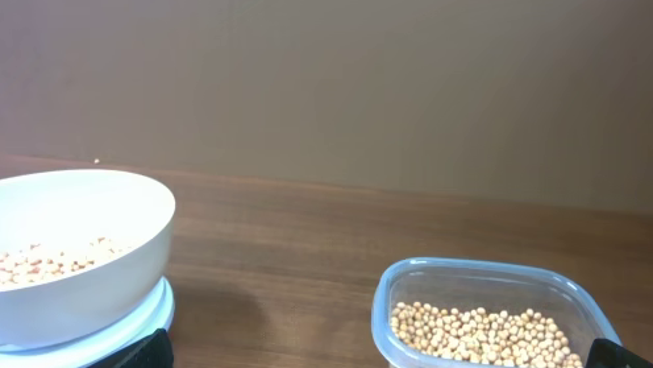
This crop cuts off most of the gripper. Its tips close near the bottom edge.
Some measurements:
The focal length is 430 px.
> whats the distance to the bowl @ 58,209 from the gripper fingers
[a] 651 mm
[b] 376 mm
b
